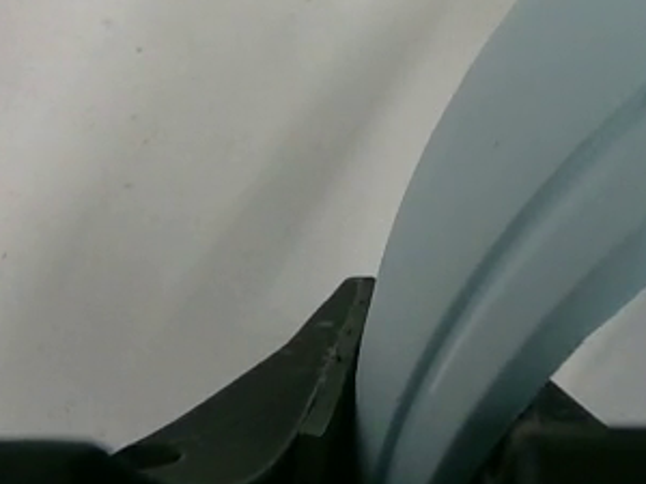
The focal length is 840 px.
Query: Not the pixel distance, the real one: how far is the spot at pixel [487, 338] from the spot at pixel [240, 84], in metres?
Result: The distance is about 0.210 m.
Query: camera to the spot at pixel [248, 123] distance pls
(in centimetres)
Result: The depth is 26.9 cm.
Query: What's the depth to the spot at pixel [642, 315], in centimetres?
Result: 29.8 cm.
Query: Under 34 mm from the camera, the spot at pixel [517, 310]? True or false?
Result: false
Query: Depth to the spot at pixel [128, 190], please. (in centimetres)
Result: Roughly 27.4 cm from the viewpoint.
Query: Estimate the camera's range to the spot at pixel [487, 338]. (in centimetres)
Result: It's roughly 6.6 cm from the lens.
